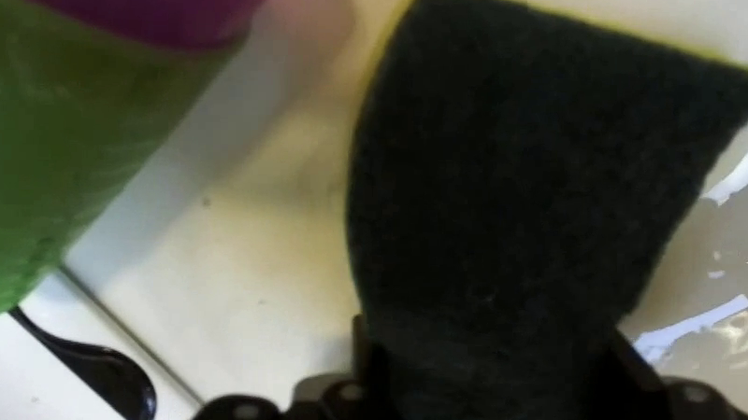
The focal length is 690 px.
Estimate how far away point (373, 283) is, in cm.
14.9
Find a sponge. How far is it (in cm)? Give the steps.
Location: (549, 126)
Edges: (351, 169), (640, 294)
Size in the image = sqrt((640 - 351)^2 + (294 - 169)^2) = 315 px
Actual size ≈ 6.6 cm
Depth = focal length * actual size / size in the image = 690 * 6.6 / 315 = 14.5 cm
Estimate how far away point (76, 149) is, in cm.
10.9
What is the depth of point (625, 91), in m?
0.132
